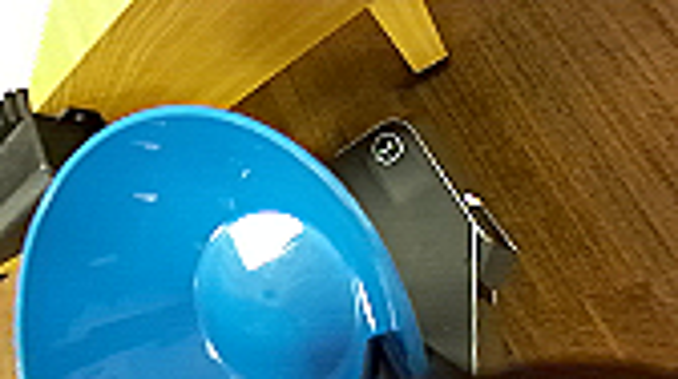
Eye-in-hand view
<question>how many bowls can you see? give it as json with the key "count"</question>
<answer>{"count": 1}</answer>
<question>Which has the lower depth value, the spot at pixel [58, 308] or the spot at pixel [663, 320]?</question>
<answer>The spot at pixel [58, 308].</answer>
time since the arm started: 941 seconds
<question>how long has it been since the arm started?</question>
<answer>941 seconds</answer>
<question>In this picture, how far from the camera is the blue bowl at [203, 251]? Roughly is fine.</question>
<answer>About 203 millimetres.</answer>
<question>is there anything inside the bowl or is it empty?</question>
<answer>it looks empty</answer>
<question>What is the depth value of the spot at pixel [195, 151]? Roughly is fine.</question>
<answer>About 160 millimetres.</answer>
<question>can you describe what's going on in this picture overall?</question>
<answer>a shiny blue bowl fills much of the left side, close to the camera. behind it there's a dark grey flat object with a round white logo, sitting on a dark brown wood-grain surface. a lighter yellowish wooden piece with a leg runs along the top.</answer>
